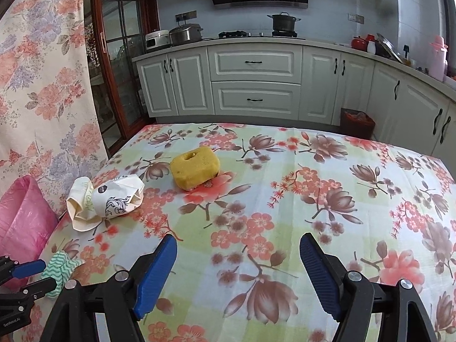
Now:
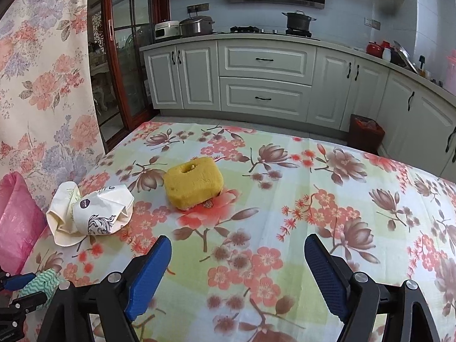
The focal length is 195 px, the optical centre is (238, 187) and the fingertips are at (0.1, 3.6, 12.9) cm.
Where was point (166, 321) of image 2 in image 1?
[176, 280]
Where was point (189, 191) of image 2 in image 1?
[192, 172]
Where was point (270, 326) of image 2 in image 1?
[267, 276]
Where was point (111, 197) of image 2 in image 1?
[126, 183]
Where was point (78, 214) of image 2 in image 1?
[96, 199]
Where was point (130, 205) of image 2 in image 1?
[141, 190]
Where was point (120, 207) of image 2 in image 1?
[134, 190]
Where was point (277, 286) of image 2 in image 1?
[271, 243]
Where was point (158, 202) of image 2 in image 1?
[165, 187]
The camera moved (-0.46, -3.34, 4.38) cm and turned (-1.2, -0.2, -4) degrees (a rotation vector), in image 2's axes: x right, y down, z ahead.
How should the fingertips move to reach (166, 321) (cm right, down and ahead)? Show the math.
Same point in image 1: (176, 280)
Lens distortion: too large to triangulate
Estimated depth ≈ 13.6 cm
Right of the camera ≈ -6.5 cm
Down from the camera ≈ 12.1 cm
From the fingertips = (right, down, depth) - fingertips = (-6.5, 12.1, 13.6) - (0.1, 3.6, 12.9) = (-6.6, 8.5, 0.7) cm
If I closed now, would that point be between the fingertips? no
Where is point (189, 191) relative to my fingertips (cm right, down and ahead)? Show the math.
Same point in image 1: (192, 172)
Lens distortion: small
Corrected for the turn = (192, 172) rotated by (1.2, 0.2, 4) degrees = (194, 165)
Shift in y = 165 - 191 = -26 px
Pixels from centre = 165 - 187 = -22 px
Depth = (focal length · move down - pixels from centre · move ahead) / shift = (195 · (-3.34) - (-22) · 4.38) / (-26) = (-651.3 - (-96.36)) / (-26) = -554.94 / (-26) = 21.3 cm
Right of the camera = (x - centre x) · depth / focal length = (189 - 238) · 21.3 / 195 = -5.4 cm
Down from the camera = (y - centre y) · depth / focal length = (191 - 187) · 21.3 / 195 = 0.4 cm
From the fingertips = (right, down, depth) - fingertips = (-5.4, 0.4, 21.3) - (0.1, 3.6, 12.9) = (-5.5, -3.2, 8.4) cm
If I closed now, would that point be between the fingertips? no
